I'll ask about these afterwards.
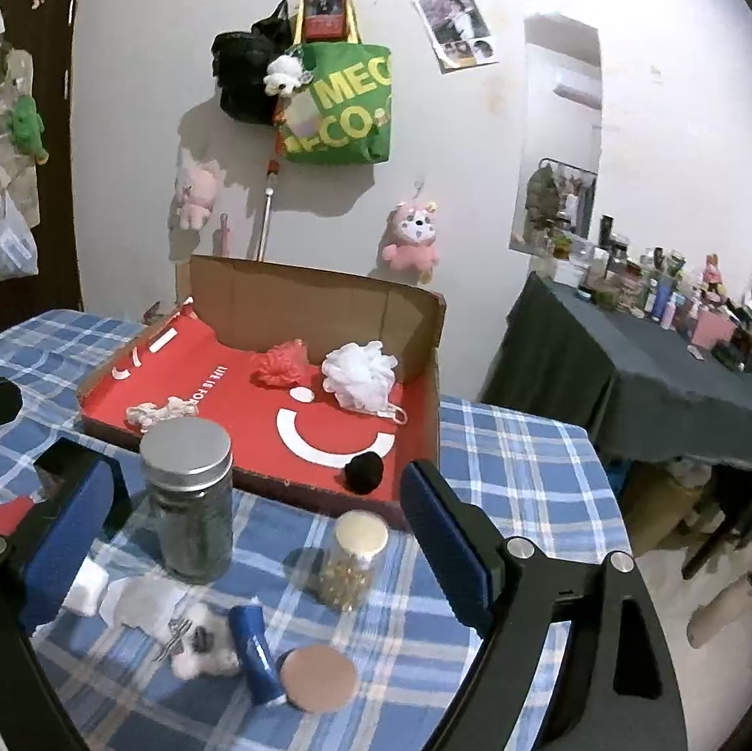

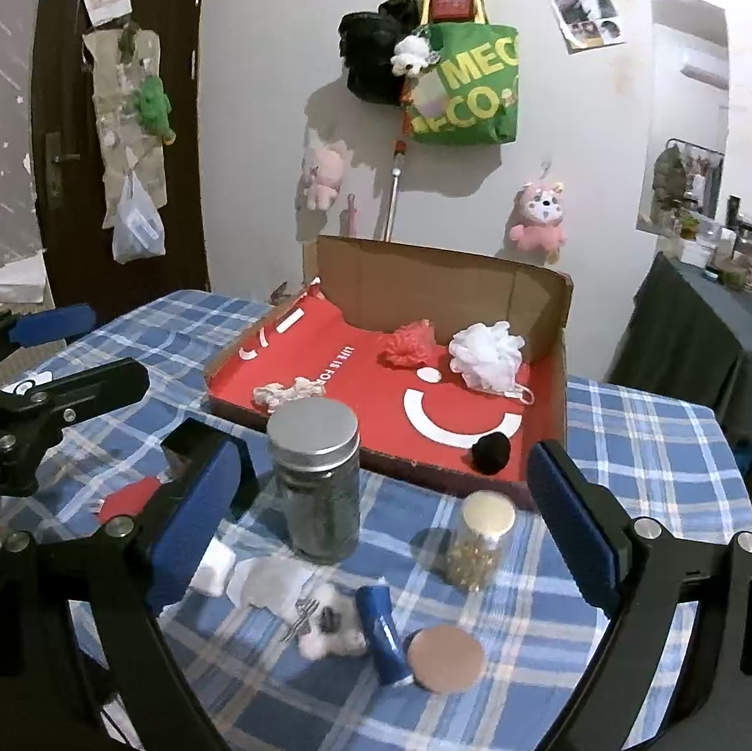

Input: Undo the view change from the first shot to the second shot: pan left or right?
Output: Right
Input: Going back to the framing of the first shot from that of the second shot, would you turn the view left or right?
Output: Right
